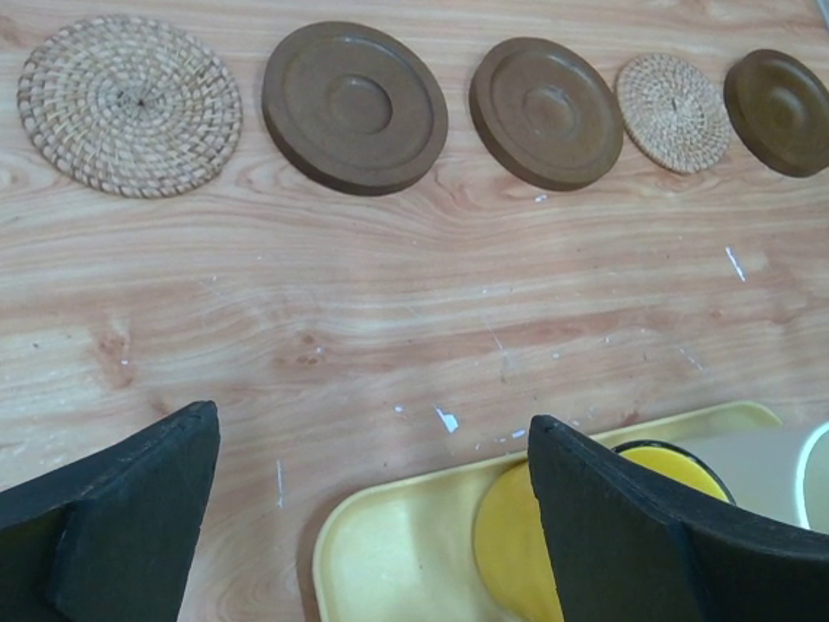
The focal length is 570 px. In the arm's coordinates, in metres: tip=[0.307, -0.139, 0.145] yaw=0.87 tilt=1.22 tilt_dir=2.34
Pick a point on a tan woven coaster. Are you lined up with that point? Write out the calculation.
Tan woven coaster: at (131, 108)
Where the gripper would land if it went straight down: (296, 476)
Gap right in the picture ≈ -0.101 m
Gap up in the picture ≈ 0.179 m
Picture right, in the arm's axes = (cos(yaw), sin(yaw)) = (cos(0.87), sin(0.87)) = (0.645, 0.764)
Picture up, in the arm's axes = (-sin(yaw), cos(yaw)) = (-0.764, 0.645)
Move = gap right * picture right + gap up * picture up = -0.101 * (0.645, 0.764) + 0.179 * (-0.764, 0.645) = (-0.202, 0.038) m
Goal = tip + move = (0.307, -0.139) + (-0.202, 0.038) = (0.105, -0.101) m
Length of the move = sqrt((-0.202)^2 + 0.038^2) = 0.206 m
Lined up (within 0.02 m)? 0.206 >= 0.02, so no
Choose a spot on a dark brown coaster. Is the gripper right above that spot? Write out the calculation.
Dark brown coaster: at (354, 108)
Where the gripper would land if it went straight down: (296, 476)
Gap right in the picture ≈ 0.016 m
Gap up in the picture ≈ 0.207 m
Picture right, in the arm's axes = (cos(yaw), sin(yaw)) = (cos(0.87), sin(0.87)) = (0.645, 0.764)
Picture up, in the arm's axes = (-sin(yaw), cos(yaw)) = (-0.764, 0.645)
Move = gap right * picture right + gap up * picture up = 0.016 * (0.645, 0.764) + 0.207 * (-0.764, 0.645) = (-0.148, 0.146) m
Goal = tip + move = (0.307, -0.139) + (-0.148, 0.146) = (0.159, 0.007) m
Length of the move = sqrt((-0.148)^2 + 0.146^2) = 0.208 m
Lined up (within 0.02 m)? 0.208 >= 0.02, so no
